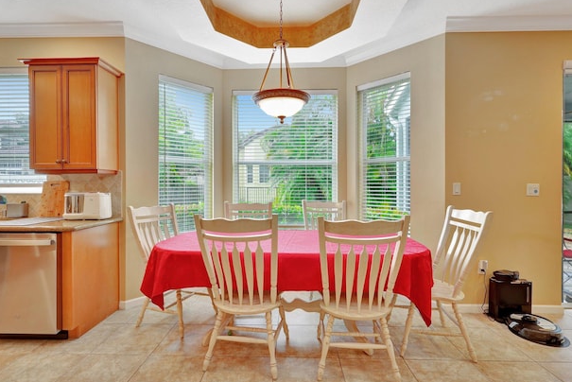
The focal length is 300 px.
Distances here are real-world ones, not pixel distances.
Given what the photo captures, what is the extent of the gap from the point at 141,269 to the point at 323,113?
2.66 meters

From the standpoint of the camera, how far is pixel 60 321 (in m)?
2.23

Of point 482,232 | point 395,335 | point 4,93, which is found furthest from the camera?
point 4,93

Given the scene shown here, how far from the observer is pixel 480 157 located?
283cm

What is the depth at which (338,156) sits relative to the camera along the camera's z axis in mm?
3635

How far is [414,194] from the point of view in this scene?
3.08 m

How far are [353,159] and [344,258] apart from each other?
1974 millimetres

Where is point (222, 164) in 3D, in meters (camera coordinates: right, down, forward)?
(-0.79, -0.32, 3.70)

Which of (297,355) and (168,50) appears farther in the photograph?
(168,50)

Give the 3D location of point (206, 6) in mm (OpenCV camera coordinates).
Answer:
(-647, -1504, 2413)

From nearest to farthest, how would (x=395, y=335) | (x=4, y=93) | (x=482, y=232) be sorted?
(x=482, y=232) < (x=395, y=335) < (x=4, y=93)

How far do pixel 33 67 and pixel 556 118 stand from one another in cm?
470

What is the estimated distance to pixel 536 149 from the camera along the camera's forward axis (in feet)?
9.21

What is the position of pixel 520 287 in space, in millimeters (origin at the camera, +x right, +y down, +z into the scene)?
(2067, 854, 2670)

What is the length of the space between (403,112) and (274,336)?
2556mm

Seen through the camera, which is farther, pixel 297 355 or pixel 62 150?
pixel 62 150

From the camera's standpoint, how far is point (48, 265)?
2194 millimetres

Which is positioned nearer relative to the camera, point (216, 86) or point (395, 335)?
point (395, 335)

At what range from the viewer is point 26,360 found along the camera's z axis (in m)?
2.01

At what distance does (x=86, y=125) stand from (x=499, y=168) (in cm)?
375

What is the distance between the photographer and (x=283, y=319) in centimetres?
211

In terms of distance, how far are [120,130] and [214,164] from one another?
1.07 meters

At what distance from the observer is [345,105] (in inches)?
142
